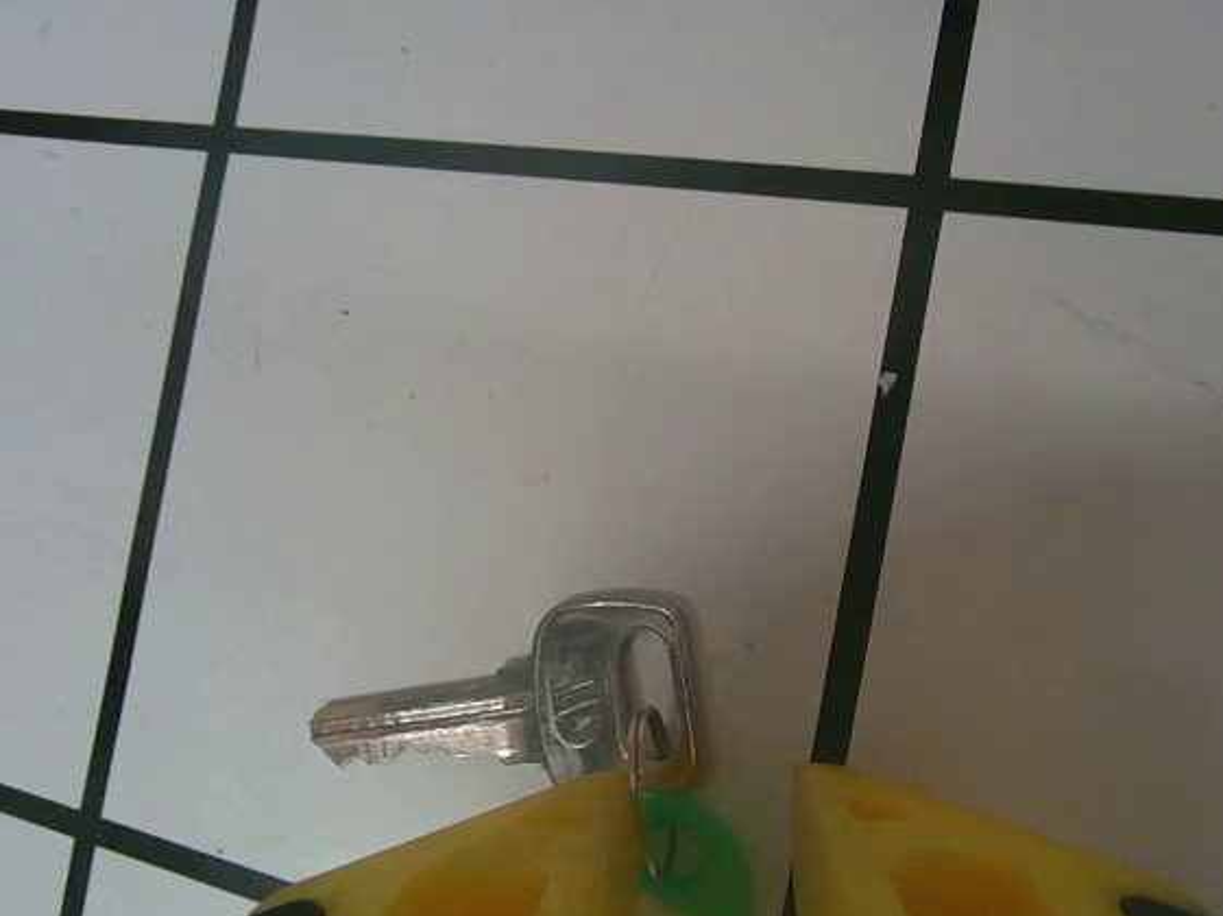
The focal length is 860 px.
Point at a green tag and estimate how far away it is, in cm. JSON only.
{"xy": [709, 890], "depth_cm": 9.9}
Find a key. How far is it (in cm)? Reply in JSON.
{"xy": [554, 709], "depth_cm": 10.5}
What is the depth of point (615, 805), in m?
0.081
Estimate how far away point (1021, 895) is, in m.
0.068
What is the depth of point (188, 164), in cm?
12.4
